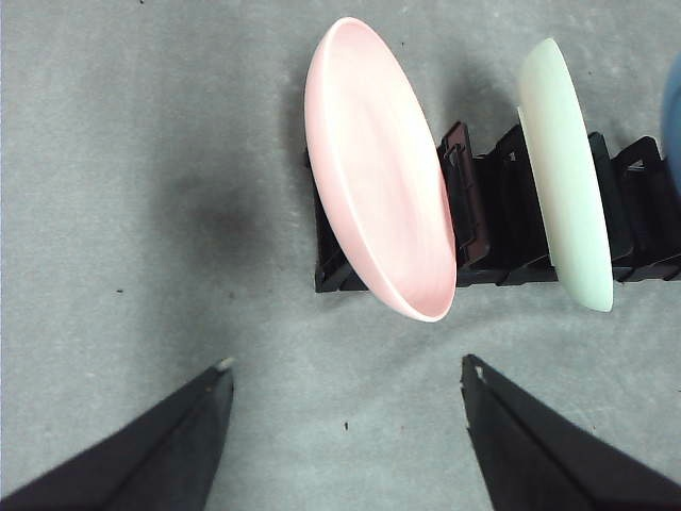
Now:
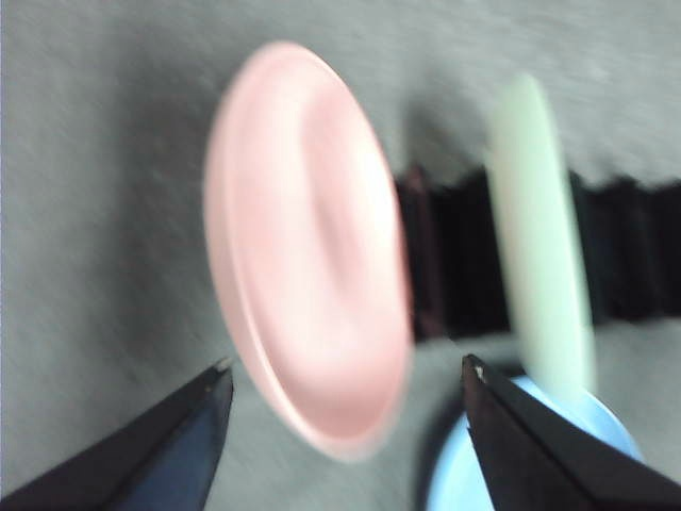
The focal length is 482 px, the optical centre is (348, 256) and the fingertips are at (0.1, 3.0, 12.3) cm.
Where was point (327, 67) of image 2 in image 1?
[380, 40]
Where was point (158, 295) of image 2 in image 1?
[250, 235]
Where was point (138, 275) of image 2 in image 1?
[235, 219]
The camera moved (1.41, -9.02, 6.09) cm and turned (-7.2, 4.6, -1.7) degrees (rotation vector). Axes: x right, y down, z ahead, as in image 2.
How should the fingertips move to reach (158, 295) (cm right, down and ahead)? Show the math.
In image 1: (250, 235)
Lens distortion: small
With the camera's turn undone = (250, 235) rotated by (7.2, -4.6, 1.7) degrees = (209, 169)
Disparity in y = 169 - 295 = -126 px
Pixels from centre = 169 - 256 = -87 px
Depth = (focal length · move down - pixels from centre · move ahead) / disparity = (482 · (-9.02) - (-87) · 6.09) / (-126) = (-4347.64 - (-529.83)) / (-126) = -3817.81 / (-126) = 30.3 cm
Right of the camera = (x - centre x) · depth / focal length = (158 - 348) · 30.3 / 482 = -11.9 cm
Down from the camera = (y - centre y) · depth / focal length = (295 - 256) · 30.3 / 482 = 2.5 cm
From the fingertips = (right, down, depth) - fingertips = (-11.9, 2.5, 30.3) - (0.1, 3.0, 12.3) = (-12.0, -0.5, 18.0) cm
Is that point where the fingertips would close? no
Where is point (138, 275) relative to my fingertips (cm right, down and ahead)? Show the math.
In image 1: (235, 219)
Lens distortion: small
With the camera's turn undone = (235, 219) rotated by (7.2, -4.6, 1.7) degrees = (193, 151)
Disparity in y = 151 - 275 = -124 px
Pixels from centre = 151 - 256 = -105 px
Depth = (focal length · move down - pixels from centre · move ahead) / disparity = (482 · (-9.02) - (-105) · 6.09) / (-124) = (-4347.64 - (-639.45)) / (-124) = -3708.19 / (-124) = 29.9 cm
Right of the camera = (x - centre x) · depth / focal length = (138 - 348) · 29.9 / 482 = -13.0 cm
Down from the camera = (y - centre y) · depth / focal length = (275 - 256) · 29.9 / 482 = 1.2 cm
From the fingertips = (right, down, depth) - fingertips = (-13.0, 1.2, 29.9) - (0.1, 3.0, 12.3) = (-13.1, -1.8, 17.6) cm
Is that point where the fingertips would close? no
